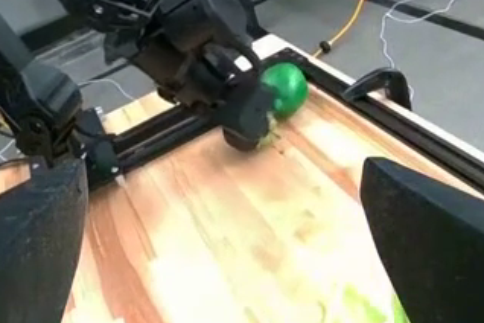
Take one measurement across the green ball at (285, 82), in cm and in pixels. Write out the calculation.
Real size ~ 6.8 cm
Endpoints: (279, 64), (295, 112)
Size in the image = sqrt((295 - 279)**2 + (112 - 64)**2) = 51 px
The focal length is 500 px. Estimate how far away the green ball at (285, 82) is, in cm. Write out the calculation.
Distance from the camera = focal length * real size / size in the image = 500 * 6.8 / 51 = 66.7 cm
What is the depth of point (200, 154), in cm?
66.6
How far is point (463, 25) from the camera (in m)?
2.240
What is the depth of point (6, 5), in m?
1.131
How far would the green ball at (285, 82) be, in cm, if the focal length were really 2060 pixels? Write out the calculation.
Distance from the camera = focal length * real size / size in the image = 2060 * 6.8 / 51 = 274.7 cm
